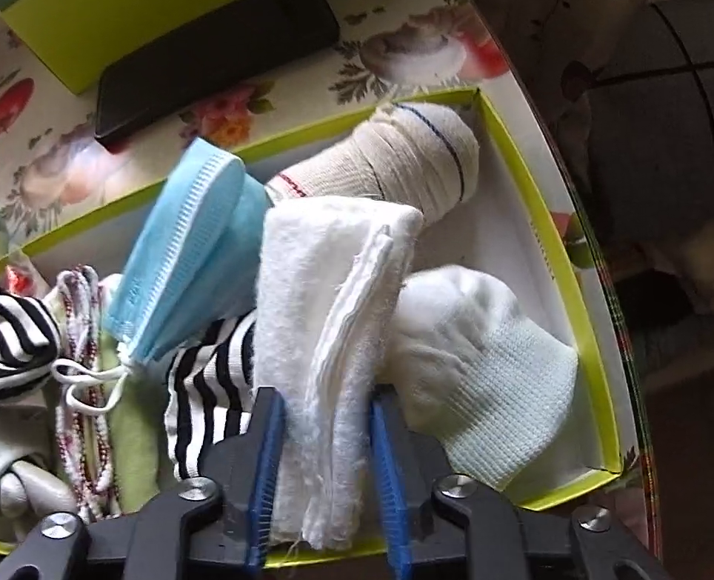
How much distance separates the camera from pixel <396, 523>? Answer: Maybe 76 mm.
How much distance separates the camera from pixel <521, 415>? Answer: Maybe 126 mm.
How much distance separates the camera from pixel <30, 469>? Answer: Maybe 132 mm.
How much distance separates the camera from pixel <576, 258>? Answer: Maybe 165 mm.
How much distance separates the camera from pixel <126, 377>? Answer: Maybe 152 mm.
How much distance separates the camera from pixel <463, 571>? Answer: Maybe 67 mm.
